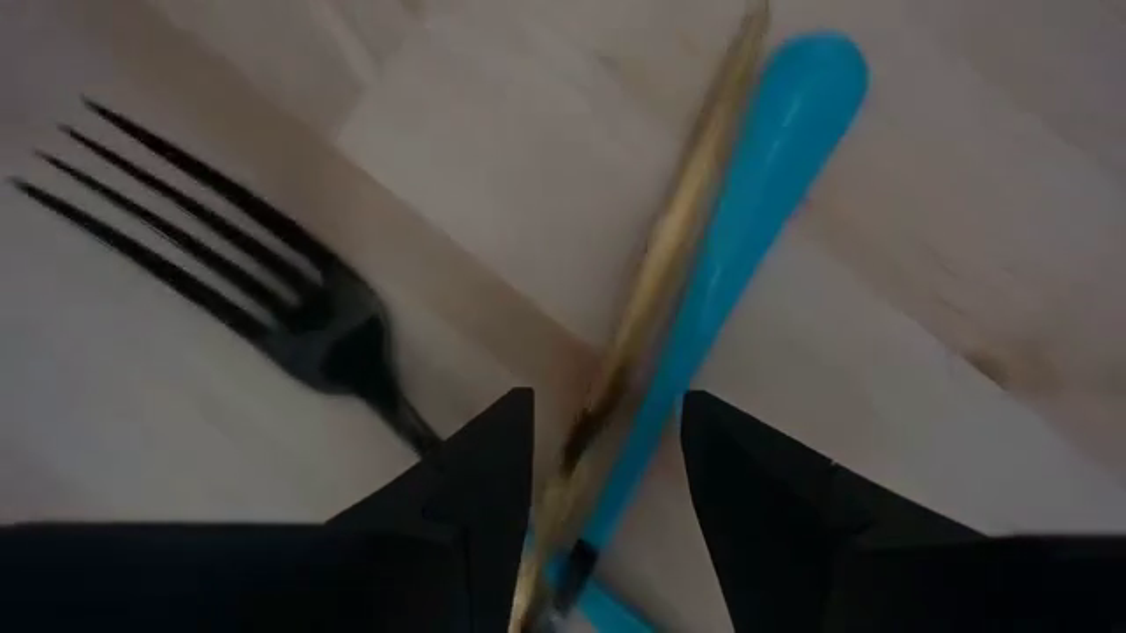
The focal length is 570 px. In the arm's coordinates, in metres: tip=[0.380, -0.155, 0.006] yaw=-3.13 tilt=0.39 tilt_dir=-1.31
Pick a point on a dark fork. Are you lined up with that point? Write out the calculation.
Dark fork: pixel (326, 336)
Going straight down, the gripper lands at: (619, 421)
Error right in the image ~ -0.059 m
Error up in the image ~ 0.017 m
Image right, in the arm's axes = (cos(yaw), sin(yaw)) = (cos(-3.13), sin(-3.13)) = (-1.000, -0.012)
Image up, in the arm's axes = (-sin(yaw), cos(yaw)) = (0.012, -1.000)
Move = error right * image right + error up * image up = -0.059 * (-1.000, -0.012) + 0.017 * (0.012, -1.000) = (0.059, -0.016) m
Goal = tip + move = (0.380, -0.155) + (0.059, -0.016) = (0.439, -0.171) m
Length of the move = sqrt(0.059**2 + (-0.016)**2) = 0.061 m
Lined up (within 0.02 m)? 0.061 >= 0.02, so no
